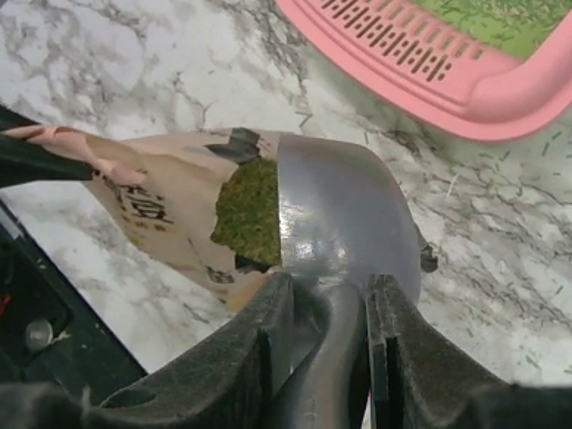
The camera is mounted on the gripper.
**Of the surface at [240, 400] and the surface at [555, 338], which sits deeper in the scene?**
The surface at [555, 338]

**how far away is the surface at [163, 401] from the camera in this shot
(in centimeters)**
Roughly 7.4cm

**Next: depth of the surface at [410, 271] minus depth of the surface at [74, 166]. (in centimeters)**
Roughly -12.0cm

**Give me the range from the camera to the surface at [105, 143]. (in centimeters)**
Roughly 28.0cm

